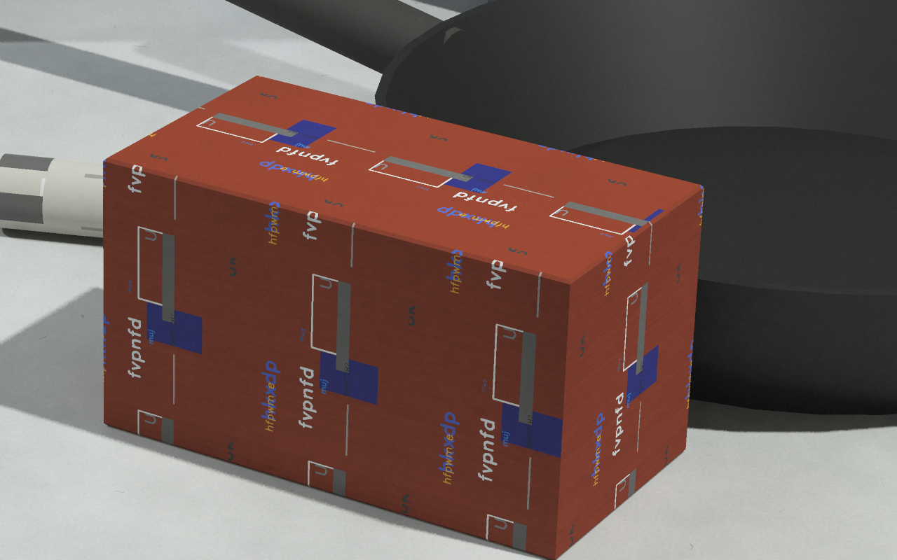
From the lens, the box near (401, 310) is about eighty-seven centimetres away.
From the lens, point (336, 510) is about eighty-nine centimetres away.
From the lens, point (617, 77) is about one hundred eleven centimetres away.
From the lens, point (413, 128) is about ninety-two centimetres away.
From the lens, point (79, 339) is about ninety-seven centimetres away.
From the lens, point (765, 227) is about one hundred five centimetres away.
